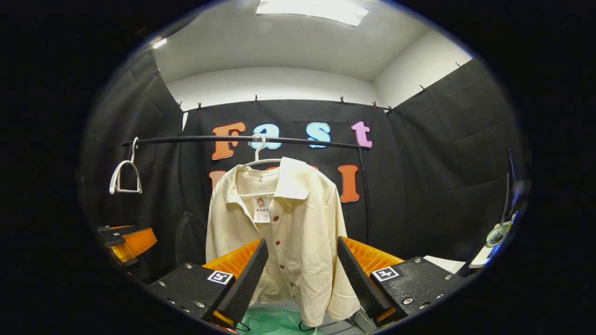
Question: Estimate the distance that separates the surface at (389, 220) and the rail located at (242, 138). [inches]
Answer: 54.7 inches

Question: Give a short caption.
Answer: Cream shirt hanging on a rail

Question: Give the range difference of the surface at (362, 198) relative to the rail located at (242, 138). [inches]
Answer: 26.7 inches

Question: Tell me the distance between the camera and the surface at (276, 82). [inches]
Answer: 69.5 inches

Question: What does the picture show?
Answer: A cream button-up garment hangs from a dark rail in front of black curtains with colourful letters, with a gripper's black and orange jaws in the foreground.

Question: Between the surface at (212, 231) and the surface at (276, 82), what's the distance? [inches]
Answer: 84.7 inches

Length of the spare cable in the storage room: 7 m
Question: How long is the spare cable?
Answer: 7 m

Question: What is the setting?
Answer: It is an indoor space with white walls and black curtains hung around it.

